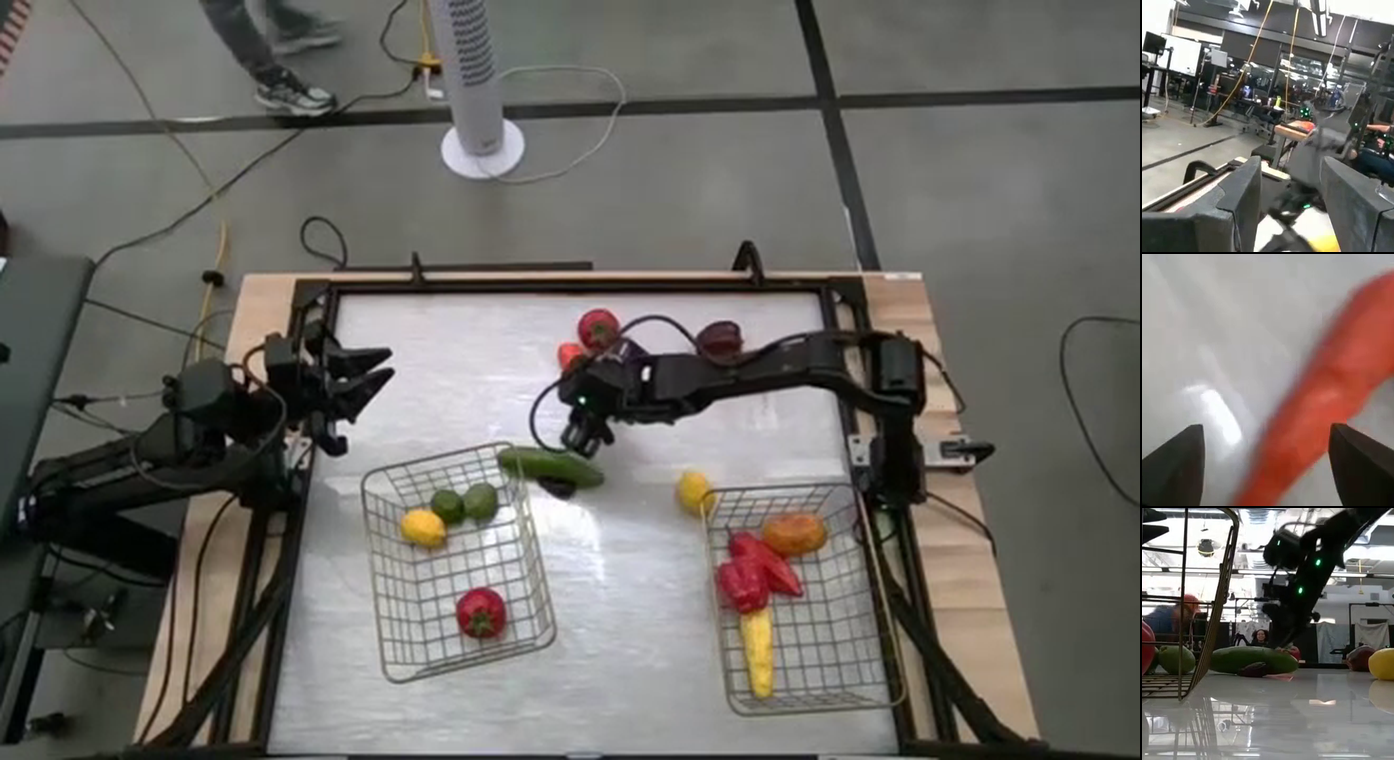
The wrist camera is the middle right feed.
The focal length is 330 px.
distance from camera to the carrot located at (1329, 402)?
[A] 27.8 cm
[B] 15.5 cm
[B] 15.5 cm

Does the camera see the spot at (1321, 407) from a shorter distance than the spot at (1208, 351)?
[A] No
[B] Yes
[B] Yes

Report the point-to-point distance between the carrot located at (1329, 402) and the spot at (1208, 351).
[A] 4.0 cm
[B] 7.2 cm
[B] 7.2 cm

I'd like the distance from the camera to the spot at (1212, 460).
[A] 4.8 cm
[B] 7.2 cm
[C] 16.7 cm
[D] 11.0 cm
[C] 16.7 cm

Quick one: depth of the spot at (1216, 337)?
[A] 10.7 cm
[B] 18.6 cm
[B] 18.6 cm

distance camera the spot at (1254, 429)
[A] 36.4 cm
[B] 12.4 cm
[C] 17.8 cm
[D] 25.4 cm
[C] 17.8 cm

Looking at this photo, what's the depth of the spot at (1223, 495)?
[A] 16.4 cm
[B] 31.0 cm
[A] 16.4 cm

what is distance of the spot at (1161, 356) to the camera
[A] 17.2 cm
[B] 11.8 cm
[A] 17.2 cm

